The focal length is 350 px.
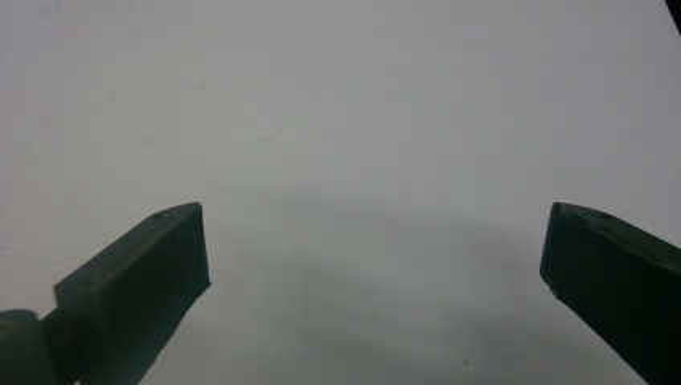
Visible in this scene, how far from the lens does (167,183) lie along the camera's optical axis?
14.3 centimetres

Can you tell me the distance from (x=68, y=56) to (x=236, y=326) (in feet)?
0.681

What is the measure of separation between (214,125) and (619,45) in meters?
0.211

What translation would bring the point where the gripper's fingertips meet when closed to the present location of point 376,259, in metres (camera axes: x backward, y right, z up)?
(-0.007, 0.004, -0.014)

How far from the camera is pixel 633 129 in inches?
5.84

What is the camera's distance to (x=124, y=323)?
5.9cm

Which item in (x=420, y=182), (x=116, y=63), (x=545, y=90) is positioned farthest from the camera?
(x=116, y=63)

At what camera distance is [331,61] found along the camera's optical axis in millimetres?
186

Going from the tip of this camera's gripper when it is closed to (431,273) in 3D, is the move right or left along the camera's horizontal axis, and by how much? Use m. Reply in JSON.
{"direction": "right", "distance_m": 0.022}

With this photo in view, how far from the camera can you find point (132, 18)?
23.8 centimetres

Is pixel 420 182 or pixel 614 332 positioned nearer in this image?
pixel 614 332

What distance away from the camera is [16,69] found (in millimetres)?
205

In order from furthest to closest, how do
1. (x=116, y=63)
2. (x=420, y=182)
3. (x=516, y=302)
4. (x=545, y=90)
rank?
1. (x=116, y=63)
2. (x=545, y=90)
3. (x=420, y=182)
4. (x=516, y=302)

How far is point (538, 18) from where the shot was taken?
0.201 meters

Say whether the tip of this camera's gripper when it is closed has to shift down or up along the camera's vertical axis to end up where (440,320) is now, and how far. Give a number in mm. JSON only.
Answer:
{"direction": "down", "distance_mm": 31}

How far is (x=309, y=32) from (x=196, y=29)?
7.4cm

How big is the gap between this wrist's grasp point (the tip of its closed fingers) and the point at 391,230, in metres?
0.017

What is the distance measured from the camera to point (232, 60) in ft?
0.632

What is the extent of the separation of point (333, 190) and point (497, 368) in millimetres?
79

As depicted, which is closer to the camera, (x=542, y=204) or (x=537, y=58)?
(x=542, y=204)

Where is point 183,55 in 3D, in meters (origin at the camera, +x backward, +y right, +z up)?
(-0.200, -0.089, 0.080)

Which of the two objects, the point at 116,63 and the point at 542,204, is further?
the point at 116,63

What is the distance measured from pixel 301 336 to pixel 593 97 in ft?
0.546

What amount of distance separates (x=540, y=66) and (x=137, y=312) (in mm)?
198

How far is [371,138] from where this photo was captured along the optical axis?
0.152 m

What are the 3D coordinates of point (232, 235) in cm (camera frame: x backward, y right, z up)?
(-12.8, -3.9, -1.5)

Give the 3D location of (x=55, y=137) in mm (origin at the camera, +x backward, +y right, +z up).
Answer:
(-163, -134, 27)
